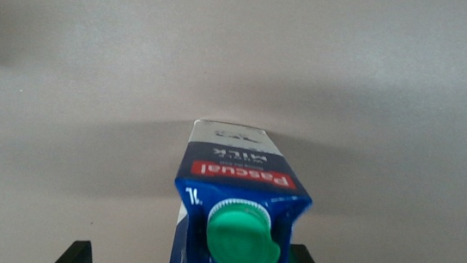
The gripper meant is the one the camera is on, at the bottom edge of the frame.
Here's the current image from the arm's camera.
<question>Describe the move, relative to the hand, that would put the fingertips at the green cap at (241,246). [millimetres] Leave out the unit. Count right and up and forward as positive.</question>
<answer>[25, 11, -6]</answer>
